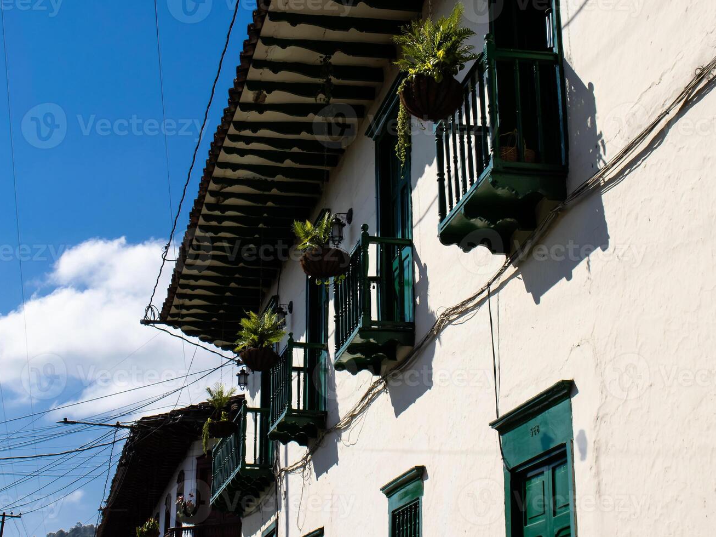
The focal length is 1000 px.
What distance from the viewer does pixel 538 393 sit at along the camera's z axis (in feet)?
19.2

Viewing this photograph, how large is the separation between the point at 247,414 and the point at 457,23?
11.0m

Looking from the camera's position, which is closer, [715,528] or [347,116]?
[715,528]

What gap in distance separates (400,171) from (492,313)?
9.63 ft

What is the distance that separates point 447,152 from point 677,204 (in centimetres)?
208

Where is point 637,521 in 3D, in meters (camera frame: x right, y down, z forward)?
(1.33, 1.20, 4.73)

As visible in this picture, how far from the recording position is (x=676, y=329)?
15.1ft

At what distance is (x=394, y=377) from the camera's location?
28.7 ft

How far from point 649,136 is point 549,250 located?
1.15 m

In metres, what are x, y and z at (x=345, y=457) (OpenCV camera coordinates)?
(-0.13, 1.90, 10.08)

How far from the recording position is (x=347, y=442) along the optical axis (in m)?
10.1

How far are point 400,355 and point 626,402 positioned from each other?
3.79 meters

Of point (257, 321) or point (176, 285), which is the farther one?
point (176, 285)

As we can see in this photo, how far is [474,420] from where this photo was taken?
22.5 ft

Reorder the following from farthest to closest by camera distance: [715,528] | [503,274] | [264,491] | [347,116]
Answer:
[264,491] > [347,116] > [503,274] > [715,528]

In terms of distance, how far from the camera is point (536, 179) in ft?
19.1

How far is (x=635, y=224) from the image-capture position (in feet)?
16.6

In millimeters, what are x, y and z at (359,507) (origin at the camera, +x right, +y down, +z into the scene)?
(10, 2239, 9352)

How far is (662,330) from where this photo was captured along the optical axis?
4.73 m

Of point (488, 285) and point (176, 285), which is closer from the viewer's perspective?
point (488, 285)

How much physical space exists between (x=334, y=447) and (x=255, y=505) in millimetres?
4805

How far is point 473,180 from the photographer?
6.18 metres

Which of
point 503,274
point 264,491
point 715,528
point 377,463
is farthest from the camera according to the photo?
point 264,491
